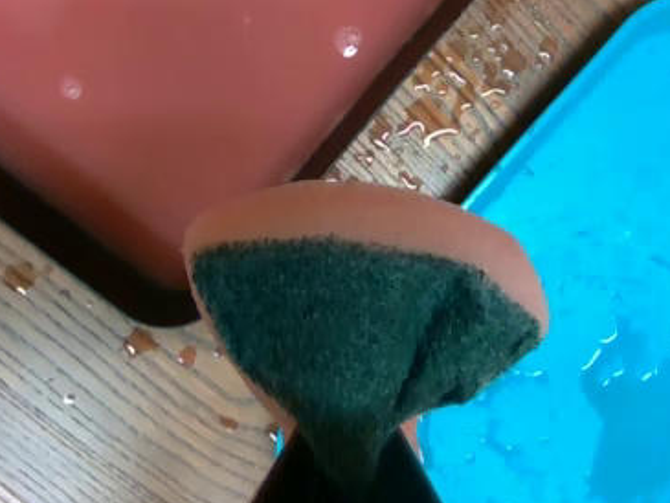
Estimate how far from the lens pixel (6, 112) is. The distance from the camera to pixel (6, 112) is 23.7 centimetres.
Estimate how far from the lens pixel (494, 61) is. The distance from the camera to pixel (494, 61) is 26.3 centimetres.
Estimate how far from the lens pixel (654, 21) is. The distance from the camera to pixel (654, 21) is 25.7 centimetres.
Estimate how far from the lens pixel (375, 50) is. The distance from the camera to pixel (375, 50) is 24.9 centimetres.
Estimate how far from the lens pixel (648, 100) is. The distance from the camera to pixel (648, 100) is 26.9 centimetres.
